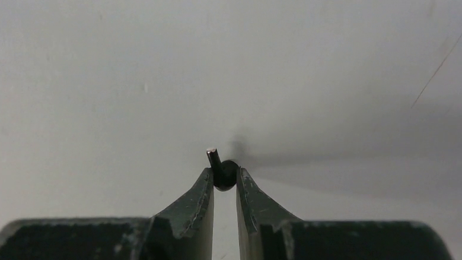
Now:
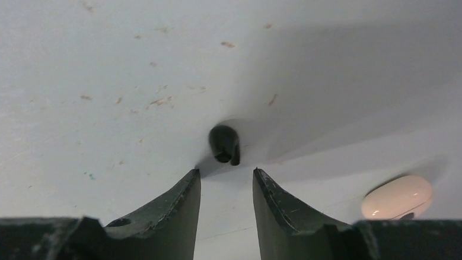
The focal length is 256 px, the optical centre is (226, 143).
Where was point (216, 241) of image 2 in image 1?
out of view
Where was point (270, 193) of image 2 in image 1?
on the gripper
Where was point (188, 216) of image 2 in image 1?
on the gripper
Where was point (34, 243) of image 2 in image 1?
on the gripper
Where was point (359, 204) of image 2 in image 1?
out of view
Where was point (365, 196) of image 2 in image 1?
out of view
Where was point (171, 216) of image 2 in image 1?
on the gripper
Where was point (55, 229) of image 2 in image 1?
on the gripper
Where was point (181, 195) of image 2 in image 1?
on the gripper
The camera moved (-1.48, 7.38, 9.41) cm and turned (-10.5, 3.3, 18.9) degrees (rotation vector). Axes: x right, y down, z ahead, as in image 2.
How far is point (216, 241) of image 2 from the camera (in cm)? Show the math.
Same point in image 1: out of view, so can't triangulate
Depth ≈ 21.0 cm
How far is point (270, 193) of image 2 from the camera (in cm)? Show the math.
Same point in image 1: it moves with the camera, so can't triangulate
Depth ≈ 10.1 cm
